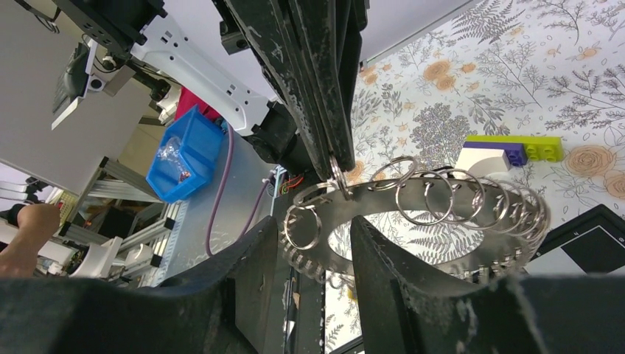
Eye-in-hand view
Question: Do you think pixel (341, 167) or pixel (436, 289) is closer to the camera? Tell me briefly.
Answer: Should be pixel (436, 289).

Question: Depth of pixel (388, 99) from the viewer? Tell me briefly.
Answer: Somewhere near 579 millimeters.

Question: What is the depth value of pixel (432, 55)? Tell me briefly.
Answer: Maybe 565 millimeters.

Question: Please tell me the depth of pixel (583, 81) as seen from the camera. Tell me briefly.
Answer: 373 millimeters, roughly.

Question: Depth ordering question: pixel (253, 222) in front of pixel (118, 220) relative to the camera? Yes or no?
Answer: Yes.

Question: Give the 3D distance separating pixel (388, 99) and pixel (253, 222). Tell me briefly.
Answer: Around 349 millimeters.

